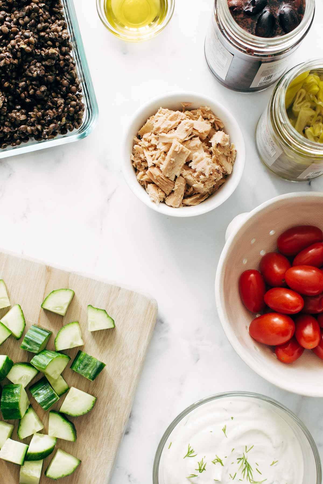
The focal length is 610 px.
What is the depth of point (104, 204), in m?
0.588
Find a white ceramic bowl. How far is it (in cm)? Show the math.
Location: (175, 105)
Opposite edges: (159, 96), (211, 209)
Apparent size = √((211 − 159)² + (209 − 96)²) = 124 px
True size ≈ 10.8 cm
Distance from the camera = focal length × true size / apparent size = 610 × 10.8 / 124 = 53.1 cm
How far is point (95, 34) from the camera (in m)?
0.581
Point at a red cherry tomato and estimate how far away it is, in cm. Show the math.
Location: (272, 328)
Opposite edges: (249, 329), (294, 327)
Apparent size = √((294 − 249)² + (329 − 327)²) = 45 px
True size ≈ 3.8 cm
Distance from the camera = focal length × true size / apparent size = 610 × 3.8 / 45 = 51.5 cm
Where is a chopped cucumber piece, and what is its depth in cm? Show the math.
Location: (50, 362)
Opposite edges: (31, 360), (66, 364)
Apparent size = √((66 − 31)² + (364 − 360)²) = 35 px
True size ≈ 3.1 cm
Distance from the camera = focal length × true size / apparent size = 610 × 3.1 / 35 = 54.0 cm
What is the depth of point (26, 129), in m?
0.540
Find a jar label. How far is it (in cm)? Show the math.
Location: (217, 54)
Opposite edges: (209, 30), (225, 78)
Apparent size = √((225 − 209)² + (78 − 30)²) = 51 px
True size ≈ 4.3 cm
Distance from the camera = focal length × true size / apparent size = 610 × 4.3 / 51 = 51.4 cm
